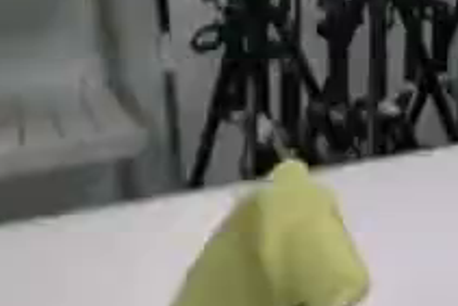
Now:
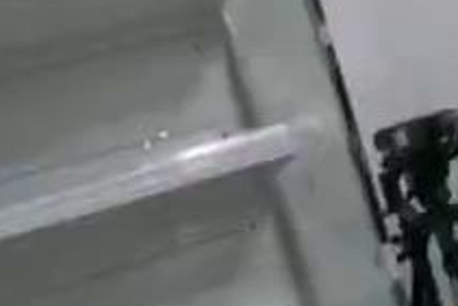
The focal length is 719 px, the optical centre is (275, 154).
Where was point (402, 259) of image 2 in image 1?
[208, 48]
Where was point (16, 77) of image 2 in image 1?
out of view
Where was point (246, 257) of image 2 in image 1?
[61, 8]
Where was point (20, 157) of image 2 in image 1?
out of view
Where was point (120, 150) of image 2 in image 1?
out of view
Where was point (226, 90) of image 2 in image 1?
out of view
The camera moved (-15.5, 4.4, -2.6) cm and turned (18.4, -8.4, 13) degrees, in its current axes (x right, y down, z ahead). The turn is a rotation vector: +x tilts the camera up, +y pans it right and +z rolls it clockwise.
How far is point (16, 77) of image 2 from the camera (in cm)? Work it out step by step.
Match in image 1: out of view, so can't triangulate
Estimated depth ~ 138.9 cm
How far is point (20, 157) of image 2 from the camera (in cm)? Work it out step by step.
Match in image 1: out of view, so can't triangulate
Estimated depth ~ 137.7 cm
